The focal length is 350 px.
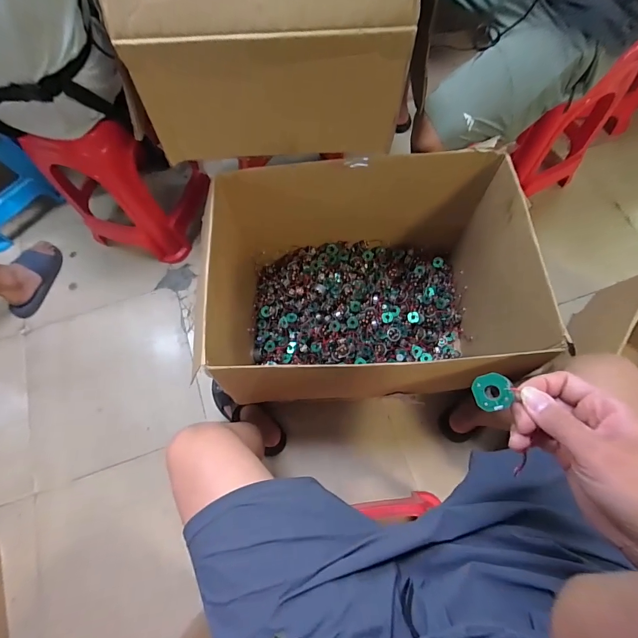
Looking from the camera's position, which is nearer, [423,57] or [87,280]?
[423,57]

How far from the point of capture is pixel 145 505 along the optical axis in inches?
38.96

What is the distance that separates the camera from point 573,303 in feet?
3.820

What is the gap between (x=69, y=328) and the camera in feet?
3.818

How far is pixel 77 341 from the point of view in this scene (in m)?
1.148

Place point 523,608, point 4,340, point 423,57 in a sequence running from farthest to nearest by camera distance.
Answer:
point 4,340
point 423,57
point 523,608

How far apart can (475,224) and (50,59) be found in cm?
94.3

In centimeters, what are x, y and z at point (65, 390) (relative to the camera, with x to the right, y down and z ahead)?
(-79.4, 22.3, 110.7)

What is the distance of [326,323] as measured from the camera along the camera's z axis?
1013 millimetres

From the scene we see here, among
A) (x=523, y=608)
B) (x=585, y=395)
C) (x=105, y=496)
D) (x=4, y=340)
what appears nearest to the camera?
(x=585, y=395)

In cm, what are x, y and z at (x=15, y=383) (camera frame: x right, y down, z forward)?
(-96.6, 20.5, 112.2)

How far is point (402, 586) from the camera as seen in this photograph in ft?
1.447

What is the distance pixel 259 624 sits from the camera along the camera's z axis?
0.390 metres

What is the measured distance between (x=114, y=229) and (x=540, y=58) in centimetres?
126.2

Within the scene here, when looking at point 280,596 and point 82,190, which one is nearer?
point 280,596

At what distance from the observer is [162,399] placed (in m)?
1.075

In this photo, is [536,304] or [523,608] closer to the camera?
[523,608]

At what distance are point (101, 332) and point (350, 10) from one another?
3.602 feet

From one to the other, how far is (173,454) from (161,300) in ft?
2.538

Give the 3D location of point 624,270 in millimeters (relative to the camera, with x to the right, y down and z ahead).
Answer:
(1001, -159, 1155)

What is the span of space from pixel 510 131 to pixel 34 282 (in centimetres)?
145.1

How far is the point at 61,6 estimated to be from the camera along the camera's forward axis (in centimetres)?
60.6

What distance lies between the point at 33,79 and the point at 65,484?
3.258 ft
